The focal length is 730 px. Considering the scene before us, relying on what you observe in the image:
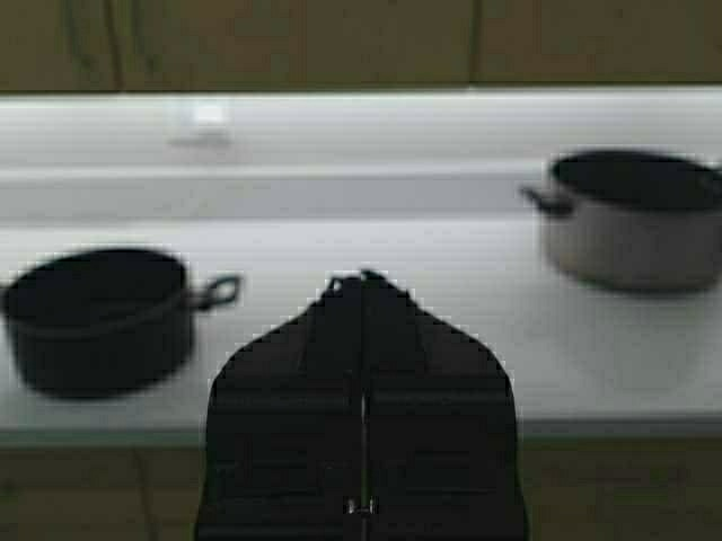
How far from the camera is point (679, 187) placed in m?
1.16

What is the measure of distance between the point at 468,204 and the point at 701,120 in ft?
1.27

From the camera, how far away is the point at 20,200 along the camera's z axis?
1.16 metres

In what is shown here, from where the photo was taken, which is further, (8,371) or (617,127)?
(617,127)

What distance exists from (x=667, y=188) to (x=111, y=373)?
0.88 metres

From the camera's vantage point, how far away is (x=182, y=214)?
1168 millimetres

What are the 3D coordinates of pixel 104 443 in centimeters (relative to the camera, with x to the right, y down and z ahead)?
(-28.7, 19.0, 71.8)

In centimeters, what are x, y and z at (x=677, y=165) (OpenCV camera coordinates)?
(45.1, -13.9, 115.4)

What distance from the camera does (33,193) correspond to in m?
1.16

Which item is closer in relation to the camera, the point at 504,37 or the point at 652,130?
the point at 504,37

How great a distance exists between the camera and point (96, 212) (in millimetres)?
1169

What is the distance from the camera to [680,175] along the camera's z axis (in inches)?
45.50

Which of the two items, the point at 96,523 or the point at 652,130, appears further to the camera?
the point at 652,130

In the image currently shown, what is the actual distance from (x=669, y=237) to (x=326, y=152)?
515mm

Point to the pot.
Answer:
[96,321]

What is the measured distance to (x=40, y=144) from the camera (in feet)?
3.70

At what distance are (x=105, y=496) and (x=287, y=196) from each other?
0.55 meters

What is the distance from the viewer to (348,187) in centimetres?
114.7
